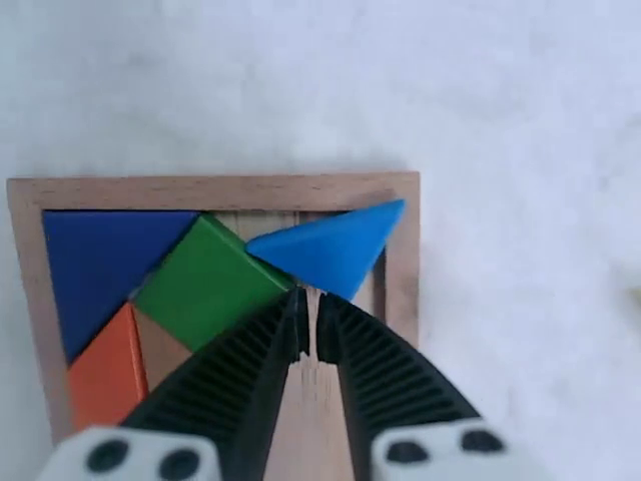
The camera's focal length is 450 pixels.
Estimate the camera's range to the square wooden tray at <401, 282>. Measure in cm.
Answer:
13.0 cm
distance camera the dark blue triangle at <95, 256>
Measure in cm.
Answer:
13.4 cm
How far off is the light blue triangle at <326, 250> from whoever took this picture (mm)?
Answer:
123 mm
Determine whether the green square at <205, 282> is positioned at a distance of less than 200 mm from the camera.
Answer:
yes
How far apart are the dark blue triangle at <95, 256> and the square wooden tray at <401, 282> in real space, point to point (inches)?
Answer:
3.5 in
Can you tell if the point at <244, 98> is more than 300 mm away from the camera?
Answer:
no
